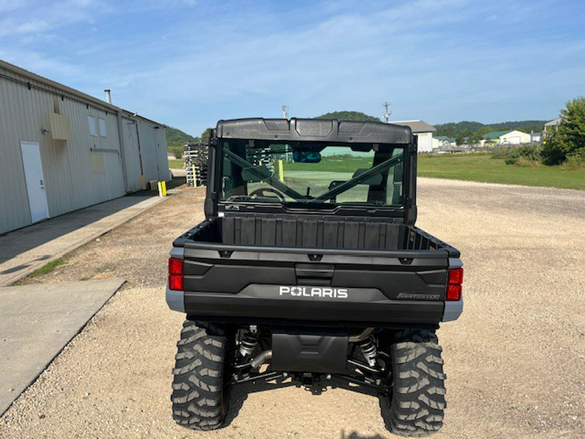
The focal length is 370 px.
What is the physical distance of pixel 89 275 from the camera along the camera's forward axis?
655 centimetres

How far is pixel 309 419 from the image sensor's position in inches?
119

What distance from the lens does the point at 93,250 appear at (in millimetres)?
8242

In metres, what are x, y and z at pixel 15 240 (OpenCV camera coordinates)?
(-6.81, 0.53, 9.12)

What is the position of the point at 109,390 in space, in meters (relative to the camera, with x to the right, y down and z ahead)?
(-1.66, 1.55, 3.37)

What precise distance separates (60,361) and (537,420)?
14.6ft

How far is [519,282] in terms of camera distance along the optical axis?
6.21 metres

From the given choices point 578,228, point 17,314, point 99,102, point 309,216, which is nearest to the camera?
point 309,216

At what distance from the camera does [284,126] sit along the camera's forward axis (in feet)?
11.4

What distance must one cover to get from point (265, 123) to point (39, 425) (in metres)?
3.12

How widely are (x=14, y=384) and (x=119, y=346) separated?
3.17 feet

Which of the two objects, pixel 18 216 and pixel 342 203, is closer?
pixel 342 203

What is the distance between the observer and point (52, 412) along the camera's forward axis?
308cm

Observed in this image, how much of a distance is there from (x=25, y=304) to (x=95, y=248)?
10.9 ft

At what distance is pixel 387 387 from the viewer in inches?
113

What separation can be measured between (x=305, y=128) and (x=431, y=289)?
73.2 inches

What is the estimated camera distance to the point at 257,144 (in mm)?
3623

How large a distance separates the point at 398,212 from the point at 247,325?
1.83 metres

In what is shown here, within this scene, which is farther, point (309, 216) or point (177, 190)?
point (177, 190)

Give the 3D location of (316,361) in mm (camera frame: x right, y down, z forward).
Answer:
(169, 985, 2578)

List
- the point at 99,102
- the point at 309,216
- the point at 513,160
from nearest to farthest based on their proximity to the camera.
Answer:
the point at 309,216, the point at 99,102, the point at 513,160

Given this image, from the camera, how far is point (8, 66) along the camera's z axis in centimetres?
1020

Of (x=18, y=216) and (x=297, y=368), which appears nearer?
(x=297, y=368)
